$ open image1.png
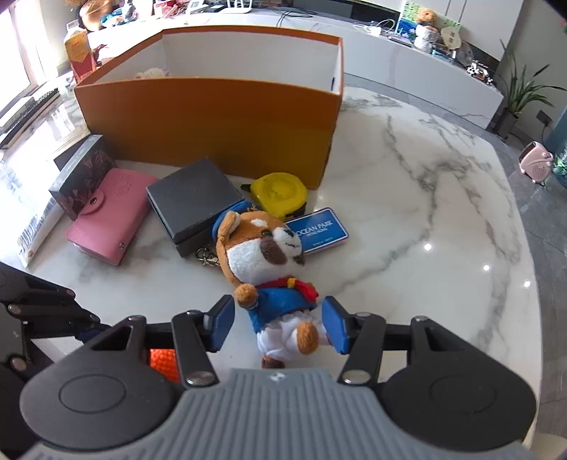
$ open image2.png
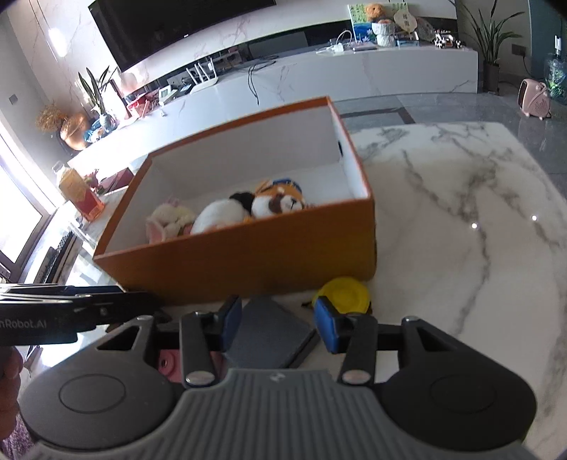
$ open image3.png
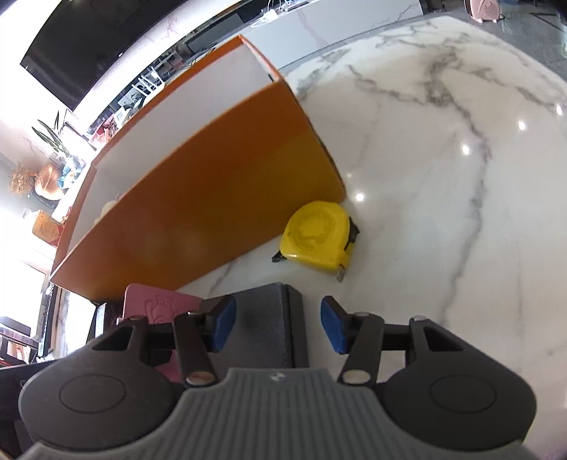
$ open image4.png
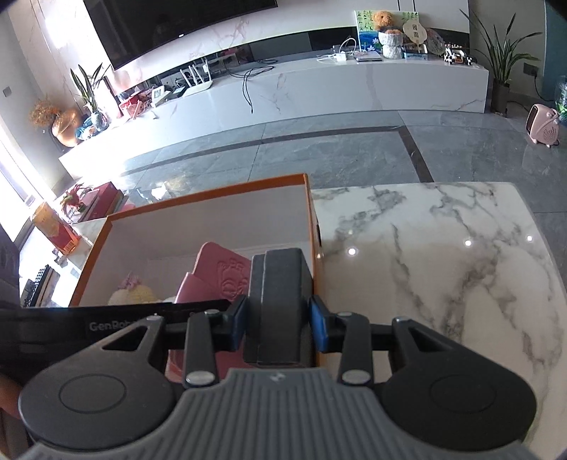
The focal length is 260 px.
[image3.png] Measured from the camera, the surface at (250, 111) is 0.14 m away.
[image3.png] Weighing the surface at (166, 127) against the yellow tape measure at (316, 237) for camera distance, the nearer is the yellow tape measure at (316, 237).
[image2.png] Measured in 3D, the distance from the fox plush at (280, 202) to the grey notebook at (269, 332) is 0.14 m.
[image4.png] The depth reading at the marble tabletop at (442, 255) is 0.30 m.
